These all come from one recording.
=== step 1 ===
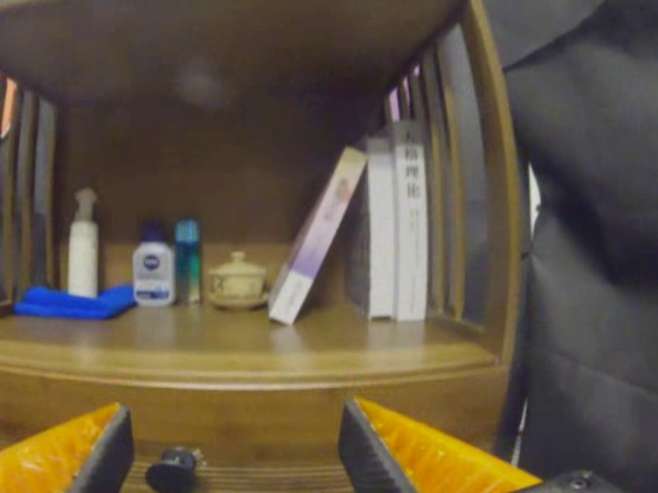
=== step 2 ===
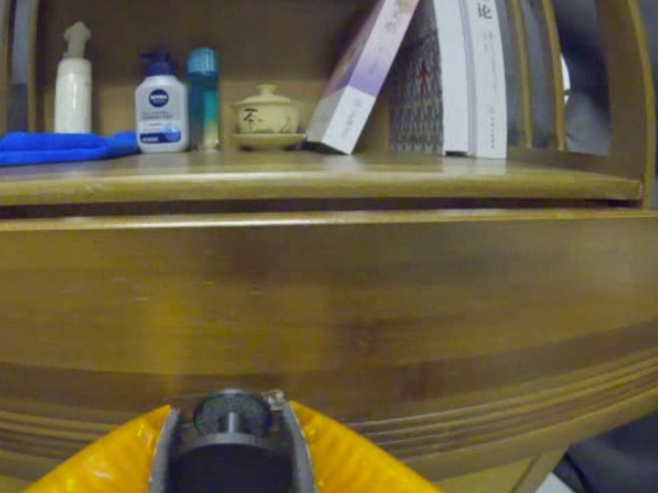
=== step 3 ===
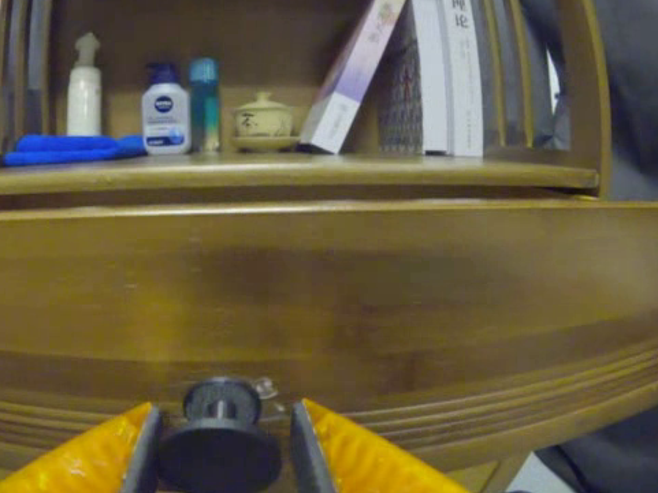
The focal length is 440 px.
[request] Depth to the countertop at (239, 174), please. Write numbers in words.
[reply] two hundred thirty-one millimetres
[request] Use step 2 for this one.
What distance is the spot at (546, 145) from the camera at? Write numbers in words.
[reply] three hundred forty millimetres
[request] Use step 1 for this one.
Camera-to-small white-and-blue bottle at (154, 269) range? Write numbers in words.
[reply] five hundred eighty-one millimetres
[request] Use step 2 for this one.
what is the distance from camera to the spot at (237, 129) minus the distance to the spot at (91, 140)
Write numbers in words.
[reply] one hundred two millimetres
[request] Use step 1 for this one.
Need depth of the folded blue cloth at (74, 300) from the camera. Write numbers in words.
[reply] four hundred seventy-two millimetres
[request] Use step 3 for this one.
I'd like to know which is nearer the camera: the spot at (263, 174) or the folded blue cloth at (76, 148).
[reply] the spot at (263, 174)
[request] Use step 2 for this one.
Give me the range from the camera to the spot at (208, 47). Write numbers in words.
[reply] four hundred seventy-six millimetres
